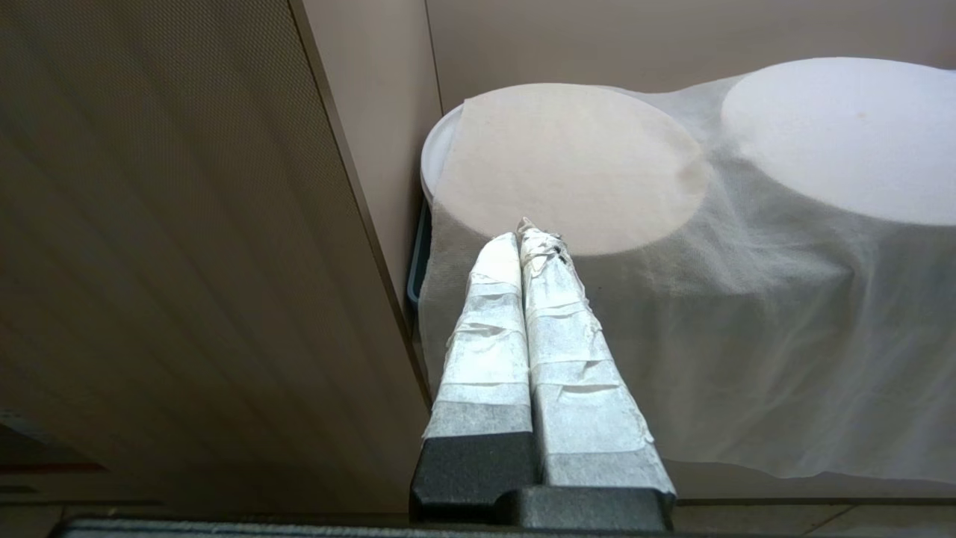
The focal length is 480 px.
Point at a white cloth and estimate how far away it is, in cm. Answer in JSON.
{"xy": [774, 314], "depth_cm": 35.3}
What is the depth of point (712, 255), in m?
0.348
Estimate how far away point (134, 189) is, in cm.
26.7
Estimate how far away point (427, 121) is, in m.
0.497
